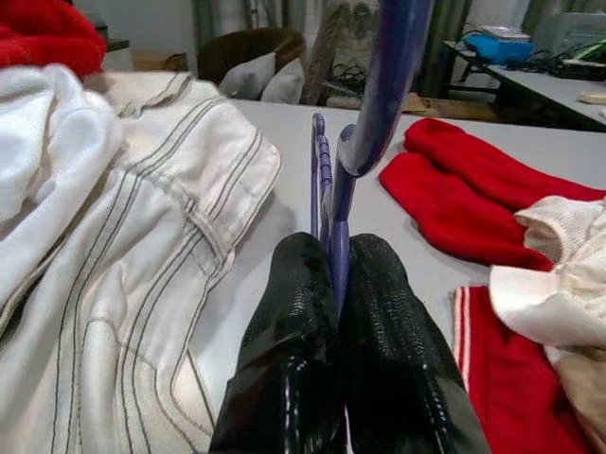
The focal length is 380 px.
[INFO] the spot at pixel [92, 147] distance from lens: 20cm.
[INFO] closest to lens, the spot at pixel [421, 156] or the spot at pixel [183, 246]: The spot at pixel [183, 246].
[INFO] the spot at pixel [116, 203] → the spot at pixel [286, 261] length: 16cm.
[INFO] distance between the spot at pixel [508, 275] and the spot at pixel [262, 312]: 25cm.
